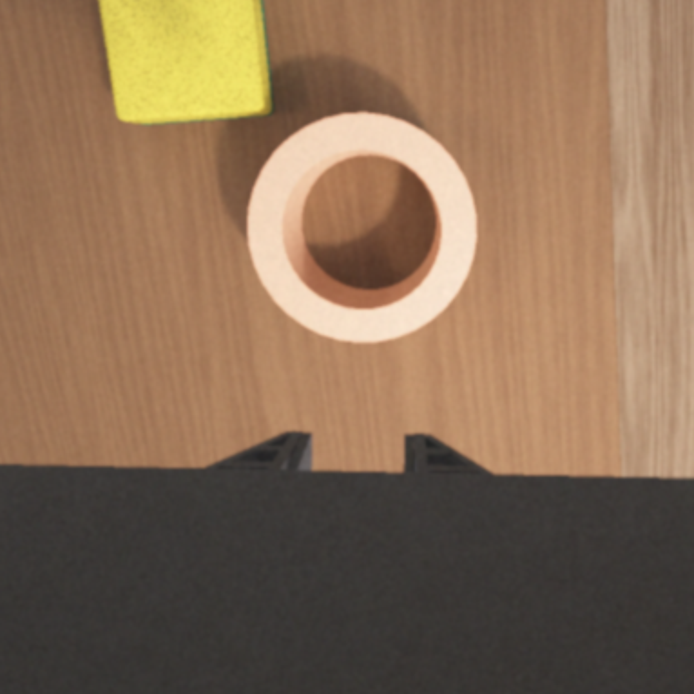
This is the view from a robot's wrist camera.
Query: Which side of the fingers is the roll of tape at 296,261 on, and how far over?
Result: 4.4 centimeters left, approximately.
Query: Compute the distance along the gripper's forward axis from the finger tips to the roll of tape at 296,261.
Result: 15.1 centimeters or so.
